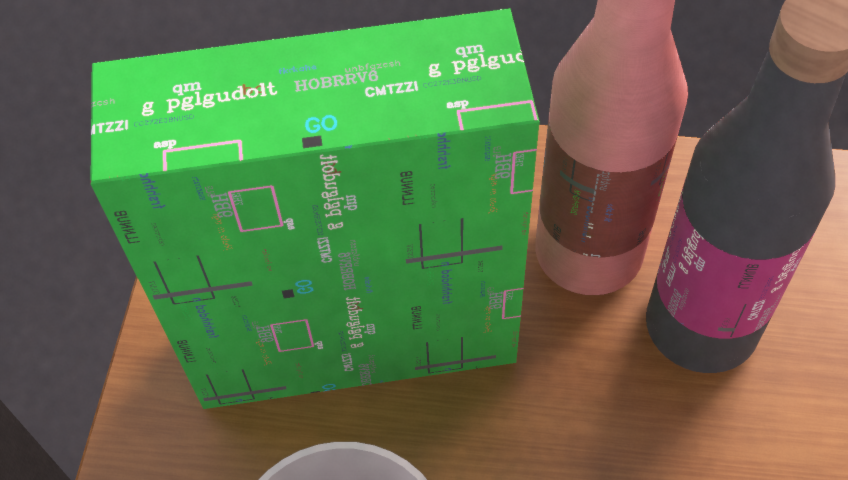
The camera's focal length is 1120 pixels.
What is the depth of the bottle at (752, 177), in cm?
45.1
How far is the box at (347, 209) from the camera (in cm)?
43.5
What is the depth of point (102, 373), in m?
1.56
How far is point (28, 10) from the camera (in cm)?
193.0
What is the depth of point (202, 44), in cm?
187.8
